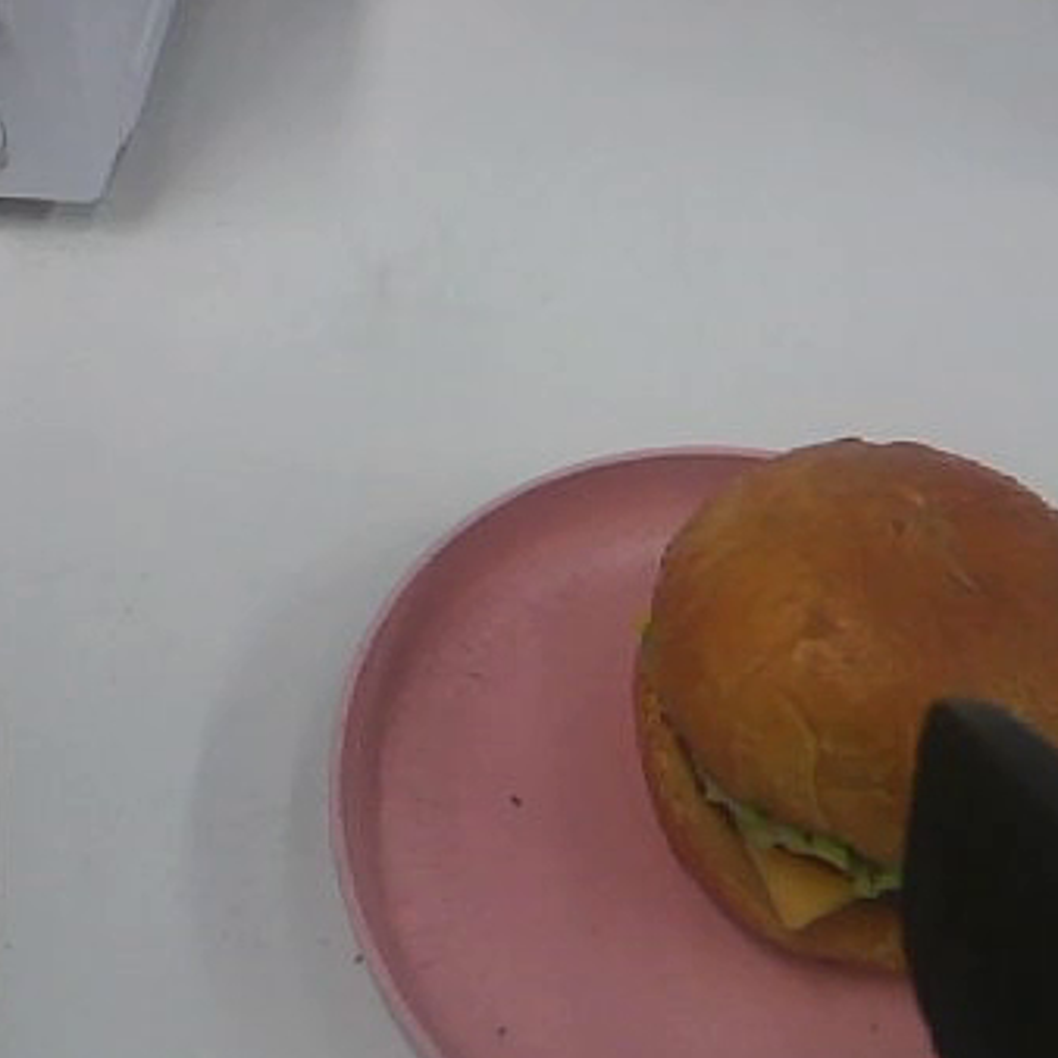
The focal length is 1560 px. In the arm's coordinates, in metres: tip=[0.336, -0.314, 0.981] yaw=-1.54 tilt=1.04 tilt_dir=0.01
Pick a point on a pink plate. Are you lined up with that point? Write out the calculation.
Pink plate: at (502, 884)
Where the gripper would land if lowered straight down: below the image
Error right in the image ≈ 0.023 m
Error up in the image ≈ 0.088 m
Image right, in the arm's axes = (cos(yaw), sin(yaw)) = (cos(-1.54), sin(-1.54)) = (0.031, -1.000)
Image up, in the arm's axes = (-sin(yaw), cos(yaw)) = (1.000, 0.031)
Move = error right × image right + error up × image up = 0.023 × (0.031, -1.000) + 0.088 × (1.000, 0.031) = (0.089, -0.020) m
New position = tip + move = (0.336, -0.314) + (0.089, -0.020) = (0.425, -0.334) m
Distance to move = √(0.089² + (-0.020)²) = 0.091 m
Lined up (within 0.02 m)? 0.091 ≥ 0.02, so no
